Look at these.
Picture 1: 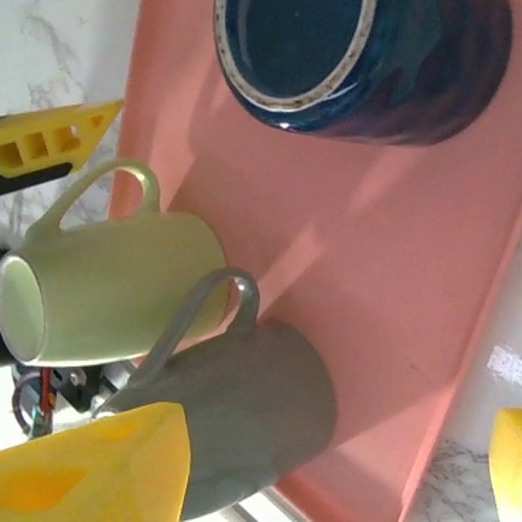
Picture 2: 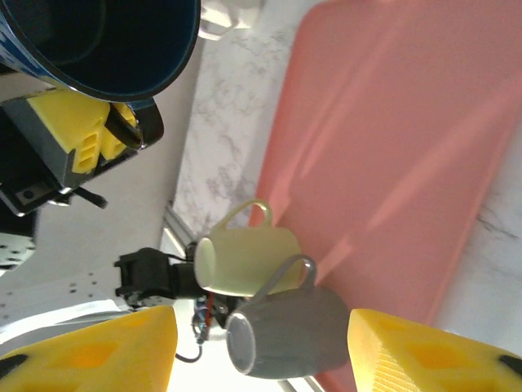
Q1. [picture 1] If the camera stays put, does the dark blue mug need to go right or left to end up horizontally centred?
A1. left

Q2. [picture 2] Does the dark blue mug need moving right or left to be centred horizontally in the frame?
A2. right

